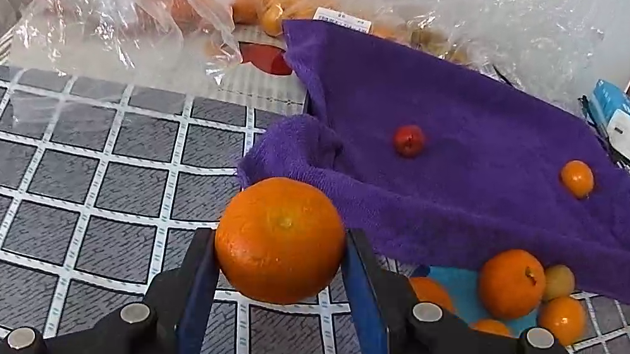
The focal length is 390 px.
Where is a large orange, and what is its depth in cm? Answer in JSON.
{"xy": [280, 236], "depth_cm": 10.2}
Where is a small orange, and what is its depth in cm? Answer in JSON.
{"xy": [575, 176], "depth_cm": 27.7}
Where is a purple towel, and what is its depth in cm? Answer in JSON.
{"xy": [484, 190], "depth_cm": 26.0}
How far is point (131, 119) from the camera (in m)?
0.233
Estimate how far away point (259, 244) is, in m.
0.101
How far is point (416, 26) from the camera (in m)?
0.405
